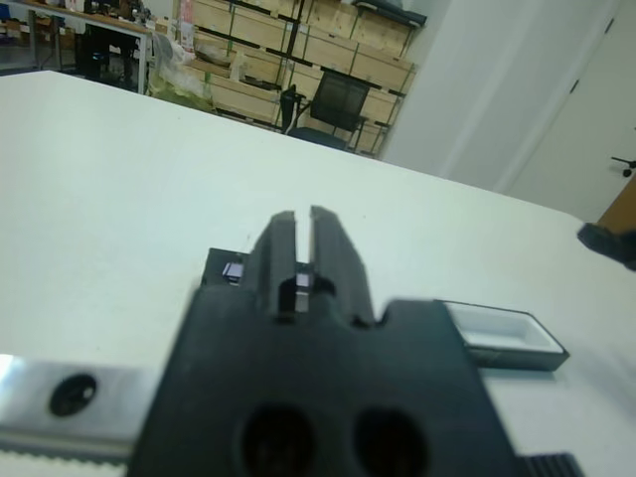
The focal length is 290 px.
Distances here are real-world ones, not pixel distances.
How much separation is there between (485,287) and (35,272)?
0.414 m

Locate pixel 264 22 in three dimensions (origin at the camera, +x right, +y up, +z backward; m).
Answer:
(-0.358, 2.041, -2.726)

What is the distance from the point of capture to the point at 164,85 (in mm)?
2535

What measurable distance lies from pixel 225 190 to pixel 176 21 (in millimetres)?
3335

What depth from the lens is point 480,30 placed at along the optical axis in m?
2.313

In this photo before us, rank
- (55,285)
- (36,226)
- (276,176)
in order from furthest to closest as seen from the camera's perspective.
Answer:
(276,176) → (36,226) → (55,285)

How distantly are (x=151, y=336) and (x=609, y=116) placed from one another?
2.964 meters

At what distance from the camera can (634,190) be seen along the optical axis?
1455 mm

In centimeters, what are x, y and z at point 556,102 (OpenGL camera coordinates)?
(214.6, 116.9, -243.4)

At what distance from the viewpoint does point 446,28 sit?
2.360 meters

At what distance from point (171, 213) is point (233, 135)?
336mm

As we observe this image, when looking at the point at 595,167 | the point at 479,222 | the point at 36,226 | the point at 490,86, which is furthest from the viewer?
the point at 490,86

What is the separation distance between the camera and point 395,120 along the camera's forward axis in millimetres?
2928

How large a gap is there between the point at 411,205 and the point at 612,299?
314 millimetres

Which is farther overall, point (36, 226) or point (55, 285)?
point (36, 226)

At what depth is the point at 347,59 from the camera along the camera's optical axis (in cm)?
272.4

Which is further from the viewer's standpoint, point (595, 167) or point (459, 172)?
point (459, 172)

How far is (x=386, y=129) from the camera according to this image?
9.862ft

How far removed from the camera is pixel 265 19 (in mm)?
2711

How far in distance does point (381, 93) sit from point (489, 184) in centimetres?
136.8

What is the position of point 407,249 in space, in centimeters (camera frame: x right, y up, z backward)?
(13.1, -1.2, -36.7)

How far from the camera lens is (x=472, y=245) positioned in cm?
43.4

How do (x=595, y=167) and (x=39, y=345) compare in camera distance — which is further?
(x=595, y=167)
